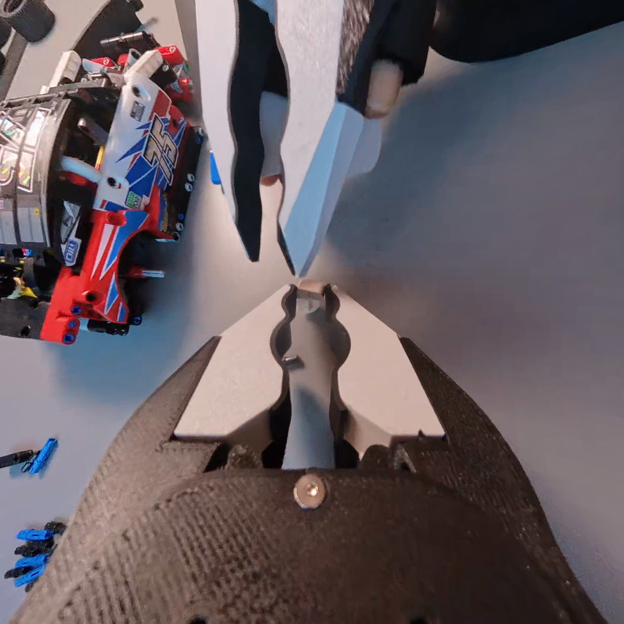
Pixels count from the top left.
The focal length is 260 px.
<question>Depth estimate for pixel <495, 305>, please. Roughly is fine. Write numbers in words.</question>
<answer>Fourteen centimetres.</answer>
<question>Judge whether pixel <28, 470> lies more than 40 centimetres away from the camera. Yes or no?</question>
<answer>No.</answer>
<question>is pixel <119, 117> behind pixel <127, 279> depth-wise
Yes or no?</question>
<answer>No.</answer>
